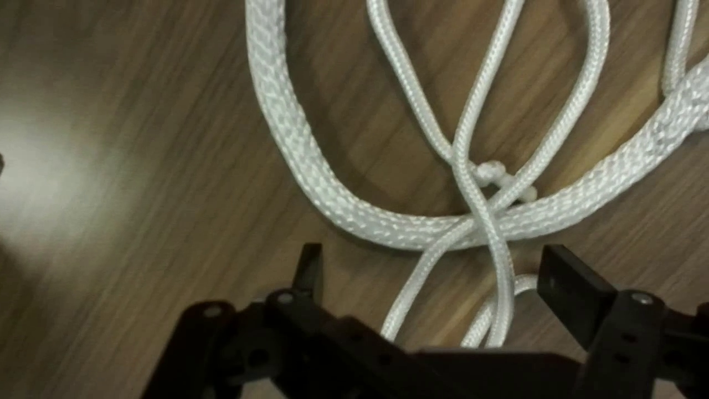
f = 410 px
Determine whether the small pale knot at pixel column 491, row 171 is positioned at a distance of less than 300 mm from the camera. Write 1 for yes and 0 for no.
1
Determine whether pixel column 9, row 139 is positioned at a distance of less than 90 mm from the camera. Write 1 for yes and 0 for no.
0
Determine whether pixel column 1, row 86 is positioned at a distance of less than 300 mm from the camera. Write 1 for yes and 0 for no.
1
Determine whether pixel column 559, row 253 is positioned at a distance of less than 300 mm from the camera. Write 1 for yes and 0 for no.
1
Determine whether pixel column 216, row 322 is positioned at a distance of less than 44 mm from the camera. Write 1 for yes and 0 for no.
0
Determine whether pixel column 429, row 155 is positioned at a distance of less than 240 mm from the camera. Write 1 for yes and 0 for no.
1
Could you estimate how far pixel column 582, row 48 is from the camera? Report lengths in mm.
Looks like 157 mm.
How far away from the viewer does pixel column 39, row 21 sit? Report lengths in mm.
Around 145 mm.
